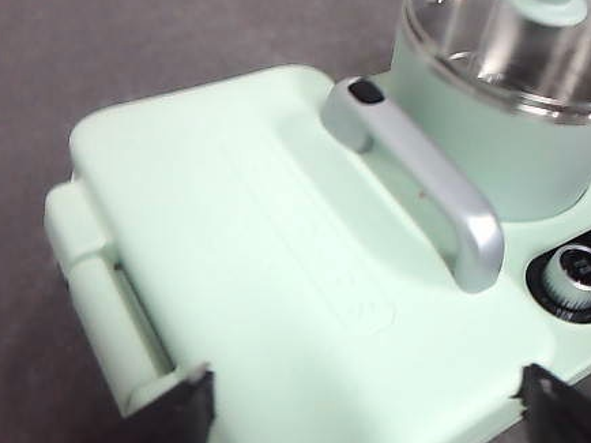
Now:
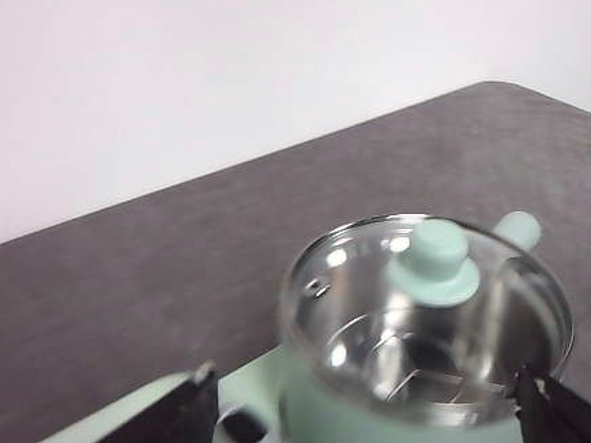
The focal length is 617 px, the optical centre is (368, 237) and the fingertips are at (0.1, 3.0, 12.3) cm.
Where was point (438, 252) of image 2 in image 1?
out of view
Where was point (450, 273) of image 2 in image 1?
out of view
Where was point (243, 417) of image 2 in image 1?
[364, 84]
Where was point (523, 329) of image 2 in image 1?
out of view
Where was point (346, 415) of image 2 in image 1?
[455, 97]
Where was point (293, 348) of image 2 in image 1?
[411, 47]
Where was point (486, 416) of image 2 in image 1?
[570, 117]
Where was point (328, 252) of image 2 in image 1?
out of view
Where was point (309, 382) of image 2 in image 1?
[427, 71]
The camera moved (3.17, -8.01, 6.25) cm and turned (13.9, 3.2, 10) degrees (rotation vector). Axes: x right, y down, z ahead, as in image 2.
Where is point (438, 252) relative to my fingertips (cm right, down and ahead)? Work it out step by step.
Same point in image 1: out of view, so can't triangulate
Depth ~ 31.1 cm
Right of the camera = (x - centre x) * depth / focal length = (438 - 368) * 31.1 / 617 = 3.5 cm
Down from the camera = (y - centre y) * depth / focal length = (252 - 237) * 31.1 / 617 = 0.8 cm
Offset = (right, down, depth) - fingertips = (3.5, 0.8, 31.1) - (0.1, 3.0, 12.3) = (3.4, -2.2, 18.8) cm
Would closing now pinch that exact spot? no
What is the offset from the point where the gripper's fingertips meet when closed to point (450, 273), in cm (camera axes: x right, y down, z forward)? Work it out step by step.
Same point in image 1: out of view, so can't triangulate
Depth ~ 31.7 cm
Right of the camera = (x - centre x) * depth / focal length = (450 - 368) * 31.7 / 617 = 4.2 cm
Down from the camera = (y - centre y) * depth / focal length = (273 - 237) * 31.7 / 617 = 1.8 cm
Offset = (right, down, depth) - fingertips = (4.2, 1.8, 31.7) - (0.1, 3.0, 12.3) = (4.1, -1.2, 19.4) cm
Would closing now pinch that exact spot? no
